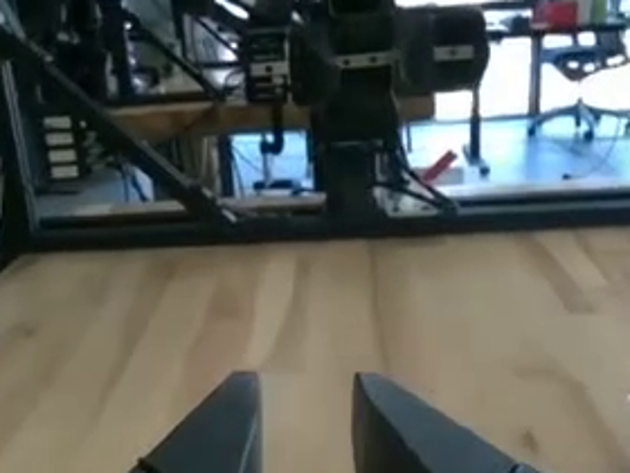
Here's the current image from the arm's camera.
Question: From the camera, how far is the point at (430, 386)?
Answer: 47.2 centimeters from the camera.

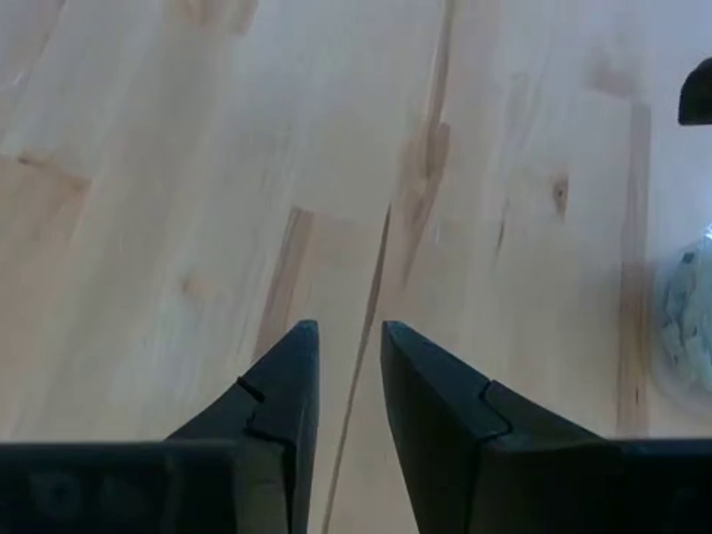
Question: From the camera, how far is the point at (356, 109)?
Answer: 23.8 centimeters from the camera.

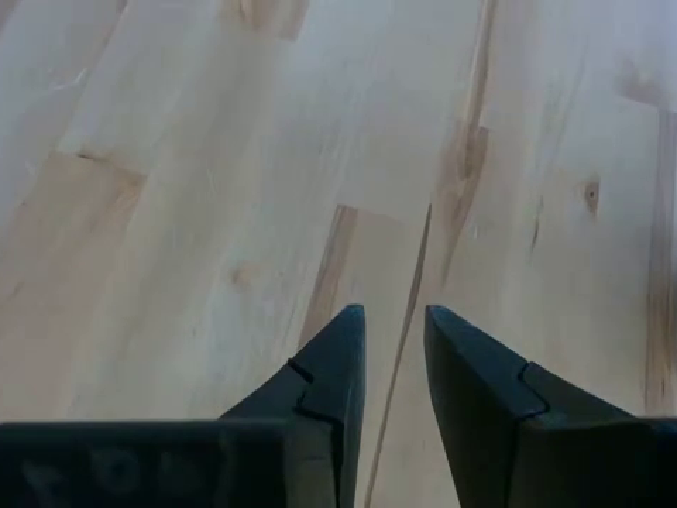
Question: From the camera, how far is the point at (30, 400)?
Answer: 18.7 centimeters from the camera.

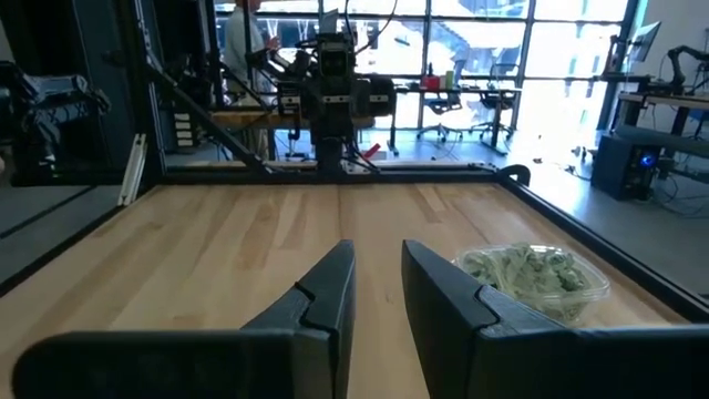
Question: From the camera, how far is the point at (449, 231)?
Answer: 55.5 centimeters from the camera.

